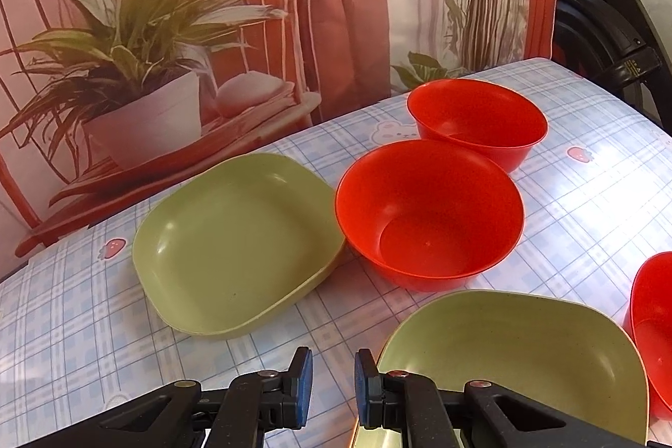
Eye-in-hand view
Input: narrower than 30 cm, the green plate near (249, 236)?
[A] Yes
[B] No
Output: [A] Yes
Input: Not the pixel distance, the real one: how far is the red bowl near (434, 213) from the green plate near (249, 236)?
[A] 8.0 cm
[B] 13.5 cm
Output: [B] 13.5 cm
